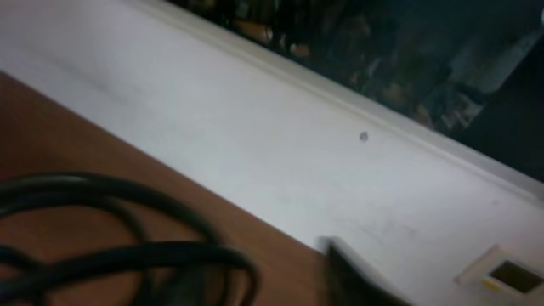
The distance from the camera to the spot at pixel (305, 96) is 22.4 in.
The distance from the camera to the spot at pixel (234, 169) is 27.6 in.
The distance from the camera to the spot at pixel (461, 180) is 20.9 in.
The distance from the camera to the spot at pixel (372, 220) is 24.7 in.
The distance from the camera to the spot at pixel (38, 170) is 23.9 in.
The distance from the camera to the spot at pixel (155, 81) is 26.6 in.
